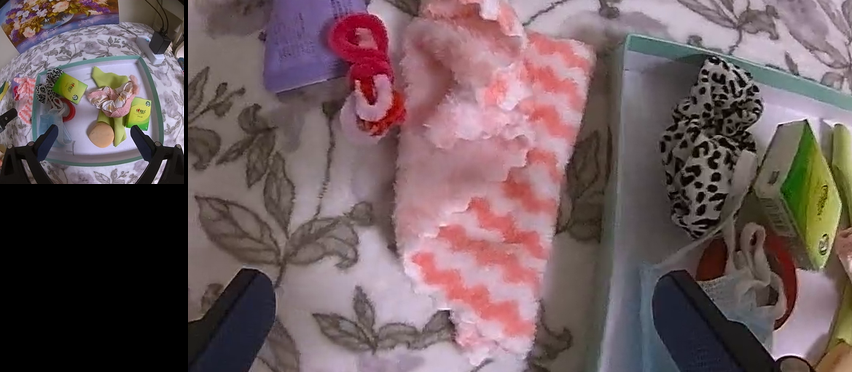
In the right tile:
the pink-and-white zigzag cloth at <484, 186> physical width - 0.073 meters
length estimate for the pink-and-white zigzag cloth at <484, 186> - 0.122 meters
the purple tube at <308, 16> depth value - 0.210 meters
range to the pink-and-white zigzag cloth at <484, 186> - 0.190 meters
